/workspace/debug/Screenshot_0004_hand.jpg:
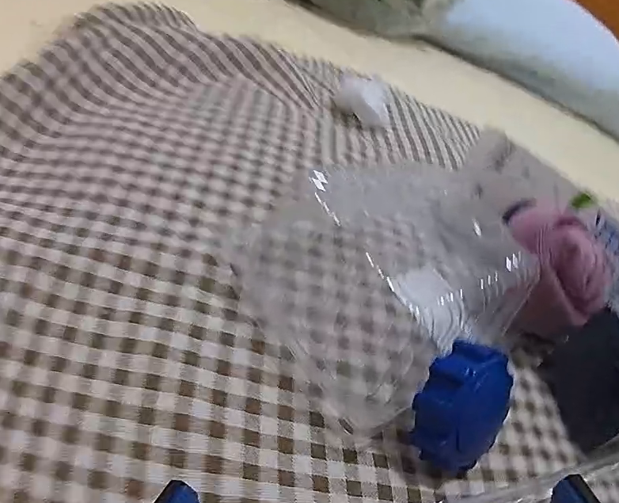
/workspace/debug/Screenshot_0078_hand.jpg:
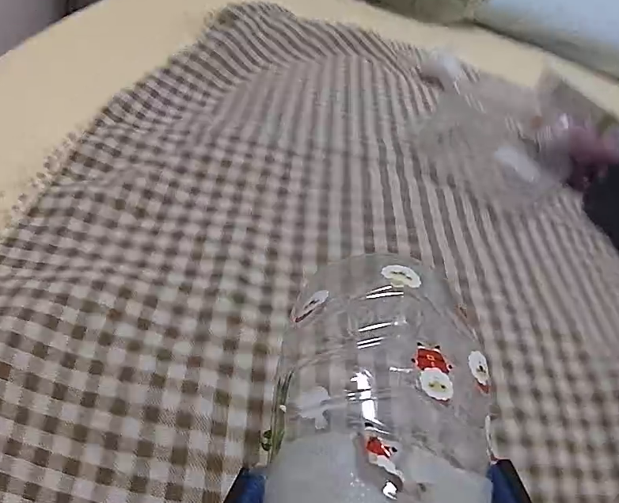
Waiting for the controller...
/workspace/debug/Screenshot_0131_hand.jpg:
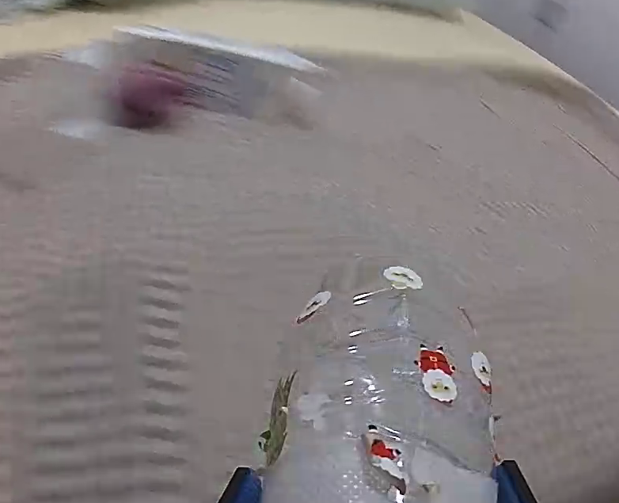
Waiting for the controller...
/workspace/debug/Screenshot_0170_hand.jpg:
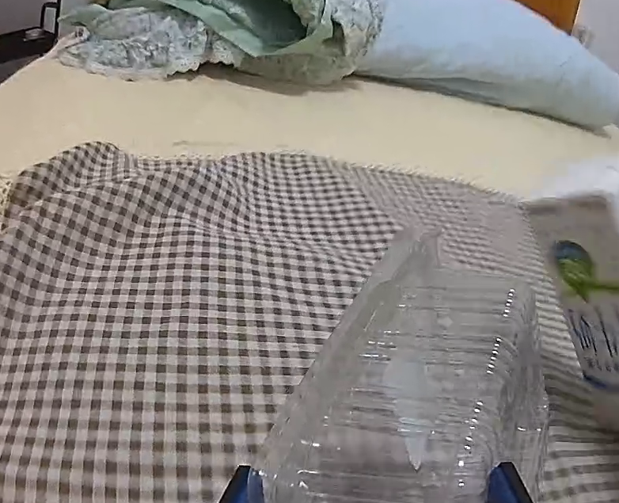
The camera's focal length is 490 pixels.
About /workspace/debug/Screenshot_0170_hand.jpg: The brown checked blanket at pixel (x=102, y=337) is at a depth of 29.0 centimeters.
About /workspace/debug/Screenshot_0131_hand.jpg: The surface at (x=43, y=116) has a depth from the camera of 45.2 centimeters.
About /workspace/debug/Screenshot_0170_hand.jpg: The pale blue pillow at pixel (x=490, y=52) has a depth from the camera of 105.1 centimeters.
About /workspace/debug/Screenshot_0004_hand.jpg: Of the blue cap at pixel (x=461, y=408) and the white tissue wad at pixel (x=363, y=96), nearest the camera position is the blue cap.
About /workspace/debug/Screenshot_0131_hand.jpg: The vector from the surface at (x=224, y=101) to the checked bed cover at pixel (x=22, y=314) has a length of 34.0 centimeters.
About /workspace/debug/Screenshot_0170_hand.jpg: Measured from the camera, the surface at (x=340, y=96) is 89.7 centimeters away.
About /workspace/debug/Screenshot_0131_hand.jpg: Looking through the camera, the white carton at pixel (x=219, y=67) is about 49.7 centimeters away.
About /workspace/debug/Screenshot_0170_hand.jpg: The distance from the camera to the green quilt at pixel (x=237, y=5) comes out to 78.2 centimeters.
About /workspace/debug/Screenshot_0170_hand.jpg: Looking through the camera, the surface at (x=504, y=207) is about 59.8 centimeters away.
